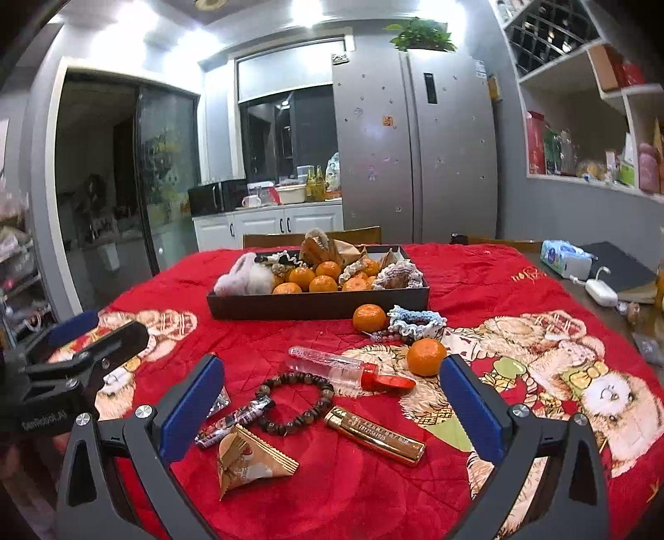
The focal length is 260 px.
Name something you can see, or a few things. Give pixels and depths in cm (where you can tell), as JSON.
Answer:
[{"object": "dark tray", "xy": [315, 308], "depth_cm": 33.7}, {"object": "gold lighter", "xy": [375, 434], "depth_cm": 16.1}, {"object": "red cap", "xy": [371, 377], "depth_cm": 21.5}, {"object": "bead bracelet", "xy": [295, 402]}, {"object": "dark notebook", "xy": [618, 266]}, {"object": "white charger", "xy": [599, 292]}]

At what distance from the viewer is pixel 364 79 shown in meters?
1.057

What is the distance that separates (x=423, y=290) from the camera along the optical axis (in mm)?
318

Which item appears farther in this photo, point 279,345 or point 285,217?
point 285,217

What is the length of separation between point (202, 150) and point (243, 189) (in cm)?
68.9

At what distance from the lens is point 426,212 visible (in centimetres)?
128.7

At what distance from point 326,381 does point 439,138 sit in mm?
1362

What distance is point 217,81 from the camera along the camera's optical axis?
1789 millimetres

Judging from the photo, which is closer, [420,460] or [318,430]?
[420,460]

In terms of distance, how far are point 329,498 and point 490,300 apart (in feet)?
1.130

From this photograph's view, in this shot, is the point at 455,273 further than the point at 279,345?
Yes

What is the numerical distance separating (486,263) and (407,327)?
0.333 m

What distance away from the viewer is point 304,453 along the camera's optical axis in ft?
0.518

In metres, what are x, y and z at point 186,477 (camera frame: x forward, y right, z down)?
(0.126, -0.109, 0.148)

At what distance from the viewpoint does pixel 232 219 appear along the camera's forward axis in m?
1.934

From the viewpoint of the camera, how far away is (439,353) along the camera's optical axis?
22.0 cm

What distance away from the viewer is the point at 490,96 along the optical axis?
0.966 m

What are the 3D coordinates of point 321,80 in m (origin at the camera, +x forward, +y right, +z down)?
(1.740, -0.089, -1.775)
